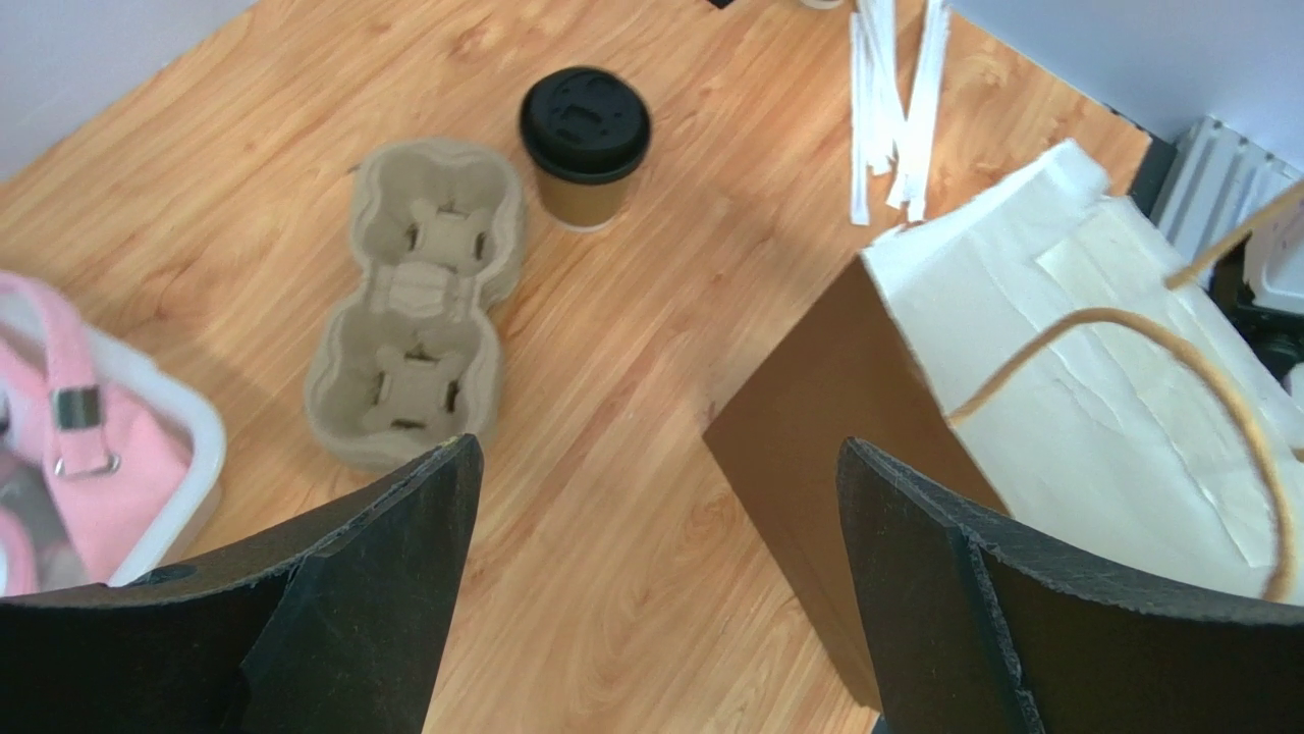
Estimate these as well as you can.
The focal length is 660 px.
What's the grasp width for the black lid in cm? 8.4 cm
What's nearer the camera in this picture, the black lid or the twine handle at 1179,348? the twine handle
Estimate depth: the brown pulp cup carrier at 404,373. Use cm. 42.4 cm
